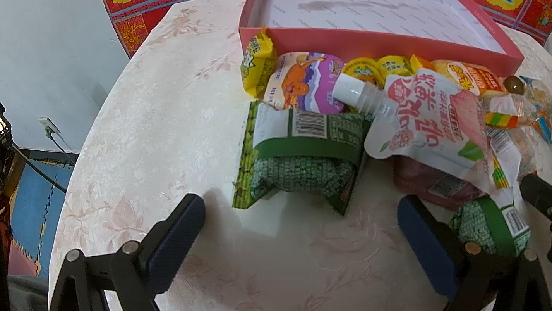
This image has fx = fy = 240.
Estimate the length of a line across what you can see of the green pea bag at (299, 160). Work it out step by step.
Actual span ≈ 5.8 cm
Opposite edges: (241, 153), (360, 169)
Span in pixels = √((360 − 241)² + (169 − 153)²) = 120 px
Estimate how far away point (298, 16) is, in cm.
22.2
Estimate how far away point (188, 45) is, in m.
0.20
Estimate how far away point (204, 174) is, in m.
0.12
